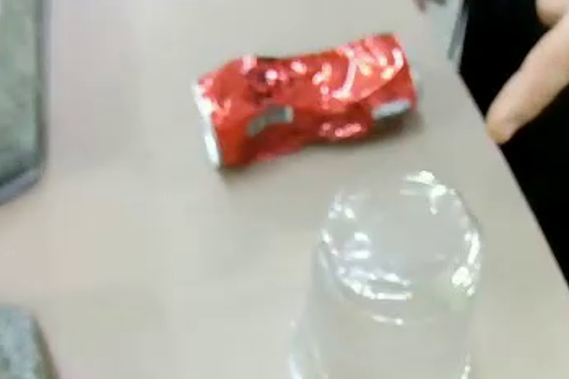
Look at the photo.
gripper aperture needed for the red can @ (304,100)?
A. 24 millimeters
B. 52 millimeters
B
Is the red can @ (304,100) farther from the camera than the cup @ (389,300), or is it the other way around?
A. the cup
B. the red can
B
